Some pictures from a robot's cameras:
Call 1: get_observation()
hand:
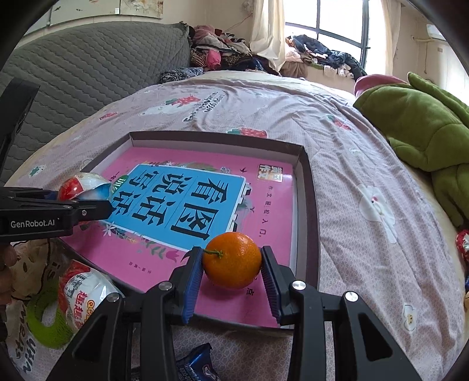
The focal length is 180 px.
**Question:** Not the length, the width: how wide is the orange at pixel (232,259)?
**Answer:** 3.6 centimetres.

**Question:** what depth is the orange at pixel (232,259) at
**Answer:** 9.9 centimetres.

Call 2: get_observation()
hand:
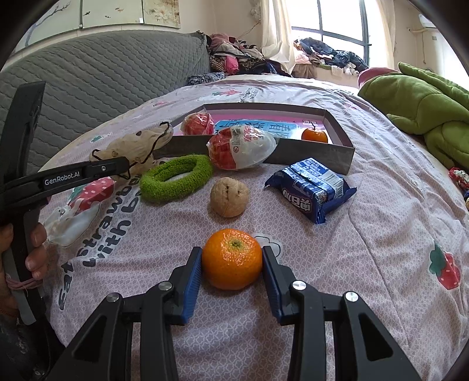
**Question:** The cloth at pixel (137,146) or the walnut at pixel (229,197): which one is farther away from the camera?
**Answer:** The cloth.

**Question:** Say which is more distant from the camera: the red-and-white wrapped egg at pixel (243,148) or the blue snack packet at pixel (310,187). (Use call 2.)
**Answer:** The red-and-white wrapped egg.

